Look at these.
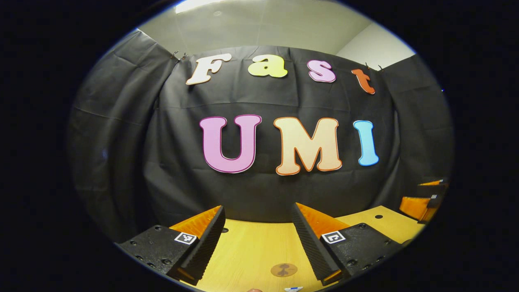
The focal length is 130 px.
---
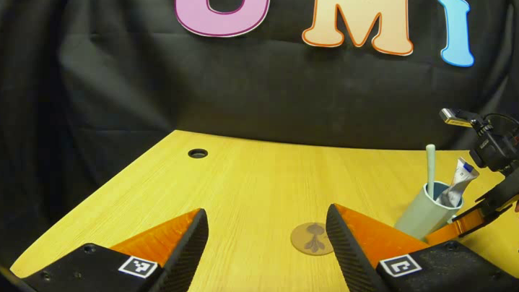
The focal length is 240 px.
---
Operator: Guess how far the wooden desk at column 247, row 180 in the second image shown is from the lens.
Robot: 52.1 centimeters
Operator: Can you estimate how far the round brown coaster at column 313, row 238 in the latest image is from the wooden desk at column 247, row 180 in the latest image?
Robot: 22.0 centimeters
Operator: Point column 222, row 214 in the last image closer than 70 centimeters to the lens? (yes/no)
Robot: yes
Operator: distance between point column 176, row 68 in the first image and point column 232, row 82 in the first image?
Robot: 55.7 centimeters
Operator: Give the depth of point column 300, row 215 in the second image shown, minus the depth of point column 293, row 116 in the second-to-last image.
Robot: -21.0 centimeters
